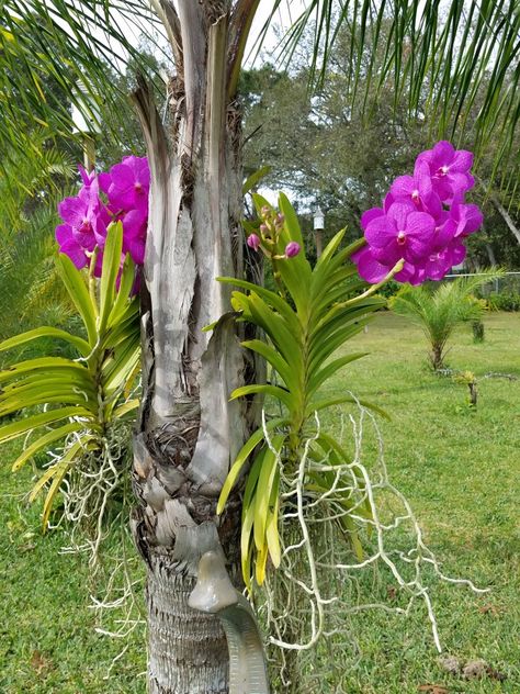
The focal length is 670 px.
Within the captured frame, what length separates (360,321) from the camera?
3.49 ft

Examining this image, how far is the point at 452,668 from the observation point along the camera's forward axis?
2248 millimetres

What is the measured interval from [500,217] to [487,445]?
61.2 ft

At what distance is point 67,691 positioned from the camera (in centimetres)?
219

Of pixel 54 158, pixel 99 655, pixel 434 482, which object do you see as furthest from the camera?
pixel 54 158

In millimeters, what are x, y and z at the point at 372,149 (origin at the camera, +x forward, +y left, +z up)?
(17031, -2852, 4994)

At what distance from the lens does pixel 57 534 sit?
346 cm

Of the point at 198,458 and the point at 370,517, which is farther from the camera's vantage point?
the point at 370,517

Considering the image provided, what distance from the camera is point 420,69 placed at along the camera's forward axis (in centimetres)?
116

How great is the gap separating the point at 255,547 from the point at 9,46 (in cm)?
128

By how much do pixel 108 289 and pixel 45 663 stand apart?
189 centimetres

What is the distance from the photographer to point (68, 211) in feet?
3.51

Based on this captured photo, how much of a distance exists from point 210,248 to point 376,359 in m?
8.65

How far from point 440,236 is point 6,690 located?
82.9 inches

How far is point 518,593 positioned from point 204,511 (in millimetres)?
2299

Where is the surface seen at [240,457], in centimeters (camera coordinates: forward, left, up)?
(88, 3, -15)

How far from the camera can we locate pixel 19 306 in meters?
4.64

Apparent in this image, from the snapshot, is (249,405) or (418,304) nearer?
(249,405)

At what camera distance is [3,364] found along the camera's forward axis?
4.54m

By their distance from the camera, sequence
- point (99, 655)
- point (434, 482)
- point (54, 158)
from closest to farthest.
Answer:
point (99, 655) < point (434, 482) < point (54, 158)

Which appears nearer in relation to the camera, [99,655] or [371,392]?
[99,655]

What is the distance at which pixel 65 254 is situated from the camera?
3.53 feet

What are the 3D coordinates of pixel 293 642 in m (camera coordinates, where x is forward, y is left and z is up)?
(1.08, -0.05, -0.47)
